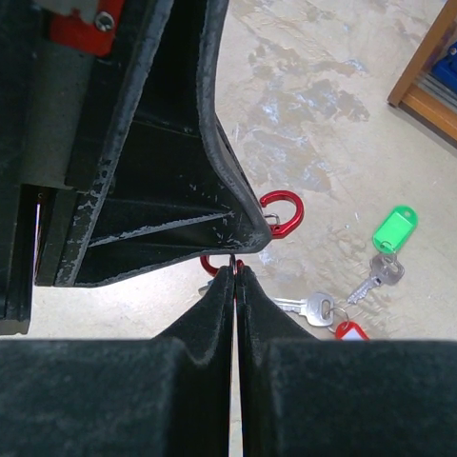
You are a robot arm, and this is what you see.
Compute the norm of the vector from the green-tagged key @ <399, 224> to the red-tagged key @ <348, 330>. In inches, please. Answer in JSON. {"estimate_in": 3.9}
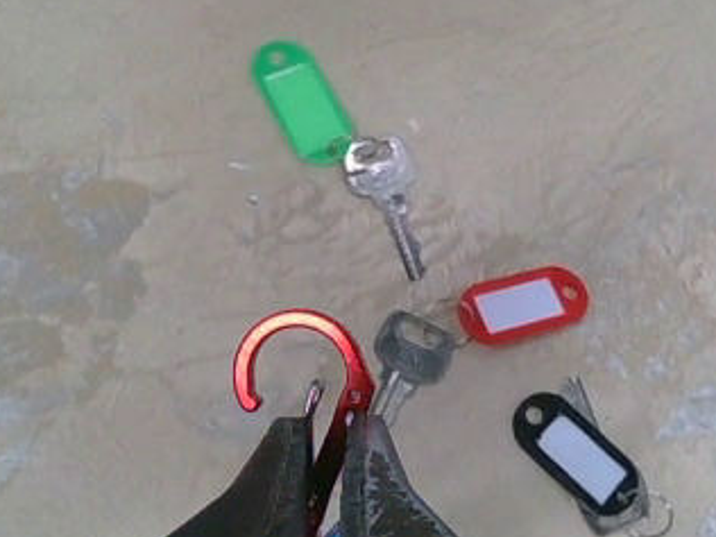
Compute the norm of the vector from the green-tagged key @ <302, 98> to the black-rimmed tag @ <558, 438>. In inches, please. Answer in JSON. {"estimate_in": 5.6}
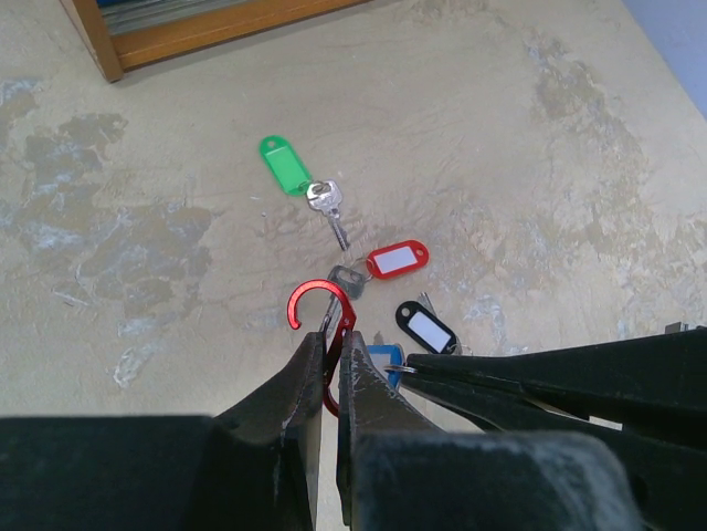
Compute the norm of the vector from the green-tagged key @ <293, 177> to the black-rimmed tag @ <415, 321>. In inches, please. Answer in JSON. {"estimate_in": 5.1}
